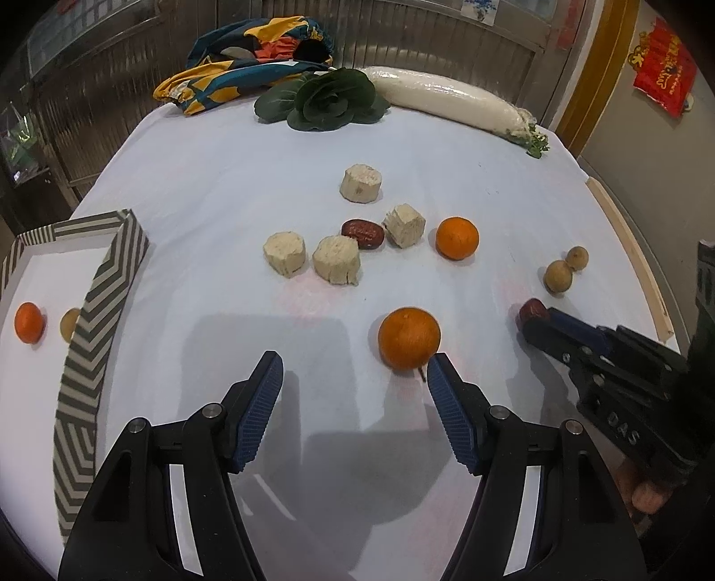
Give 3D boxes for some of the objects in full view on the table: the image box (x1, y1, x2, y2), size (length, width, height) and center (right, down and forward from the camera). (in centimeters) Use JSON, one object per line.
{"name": "beige yam chunk", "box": [313, 235, 360, 285], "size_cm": [2.7, 2.7, 1.8], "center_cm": [-1.3, -1.9, 17.0]}
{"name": "beige yam chunk", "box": [263, 232, 306, 278], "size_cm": [2.6, 2.4, 1.6], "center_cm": [-4.5, -2.3, 16.9]}
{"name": "beige yam chunk", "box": [383, 204, 426, 248], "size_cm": [2.5, 2.0, 2.4], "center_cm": [3.2, -4.4, 18.8]}

